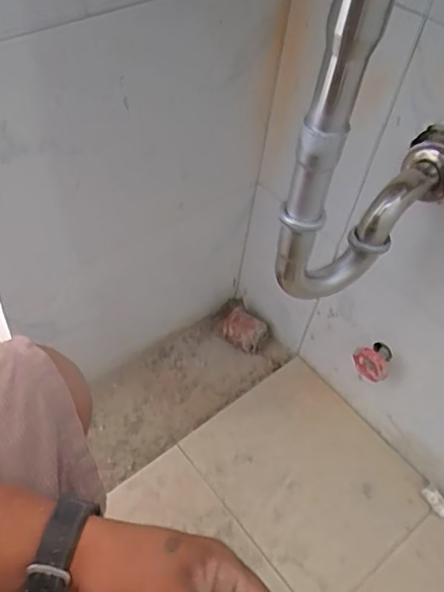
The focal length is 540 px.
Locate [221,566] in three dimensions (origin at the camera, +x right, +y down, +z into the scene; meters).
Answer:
(-0.001, 0.160, 0.324)

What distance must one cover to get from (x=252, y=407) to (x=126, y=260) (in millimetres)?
322

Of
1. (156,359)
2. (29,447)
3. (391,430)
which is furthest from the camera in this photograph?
(156,359)

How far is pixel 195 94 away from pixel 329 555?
0.62 m

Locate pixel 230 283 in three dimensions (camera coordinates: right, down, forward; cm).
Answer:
(1.5, -2.2, 97.4)

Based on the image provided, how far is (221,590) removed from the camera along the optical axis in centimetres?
31.9

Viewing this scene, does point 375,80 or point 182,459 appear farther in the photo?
point 182,459

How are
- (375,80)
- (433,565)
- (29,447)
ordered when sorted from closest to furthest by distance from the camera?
1. (29,447)
2. (375,80)
3. (433,565)

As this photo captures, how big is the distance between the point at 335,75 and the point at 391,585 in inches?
26.37

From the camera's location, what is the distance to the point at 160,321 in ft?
2.99

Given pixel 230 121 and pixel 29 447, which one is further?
pixel 230 121

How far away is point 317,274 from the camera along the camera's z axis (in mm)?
589

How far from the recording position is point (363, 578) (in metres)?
0.74

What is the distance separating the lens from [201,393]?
918mm

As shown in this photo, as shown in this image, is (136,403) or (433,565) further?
(136,403)

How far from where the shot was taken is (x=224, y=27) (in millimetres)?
548

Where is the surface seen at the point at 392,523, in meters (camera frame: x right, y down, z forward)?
(0.239, 0.322, 0.789)

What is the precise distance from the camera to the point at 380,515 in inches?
31.29

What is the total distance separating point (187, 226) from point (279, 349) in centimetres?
31.7

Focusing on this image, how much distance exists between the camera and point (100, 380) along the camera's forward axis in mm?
895

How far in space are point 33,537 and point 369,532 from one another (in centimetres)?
58.9

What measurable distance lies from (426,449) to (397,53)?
0.56 metres

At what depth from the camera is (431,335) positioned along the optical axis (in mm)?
695
